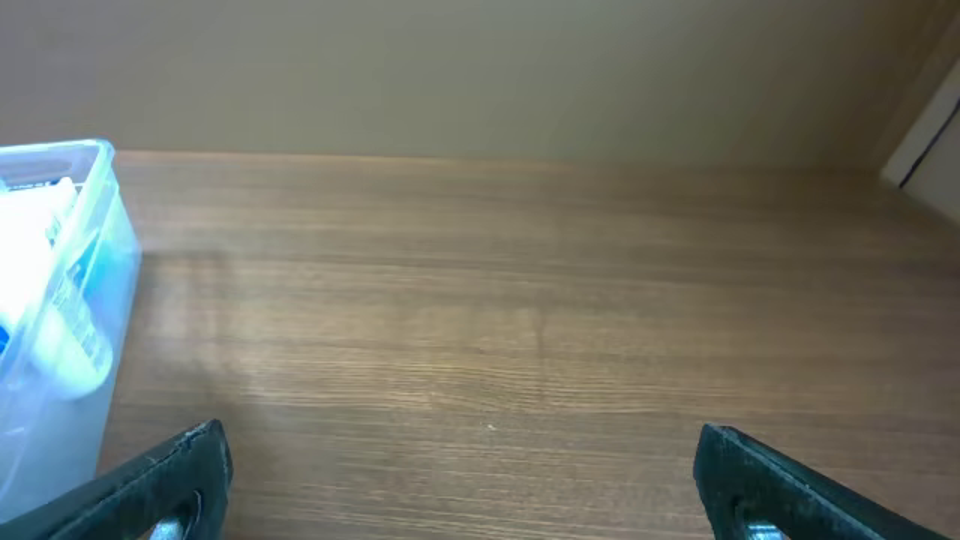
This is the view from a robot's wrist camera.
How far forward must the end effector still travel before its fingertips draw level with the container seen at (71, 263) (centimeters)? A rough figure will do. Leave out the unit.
17

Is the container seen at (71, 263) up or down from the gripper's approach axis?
down

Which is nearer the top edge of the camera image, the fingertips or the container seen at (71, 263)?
the container seen at (71, 263)

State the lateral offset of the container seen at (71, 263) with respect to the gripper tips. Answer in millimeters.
left: 225

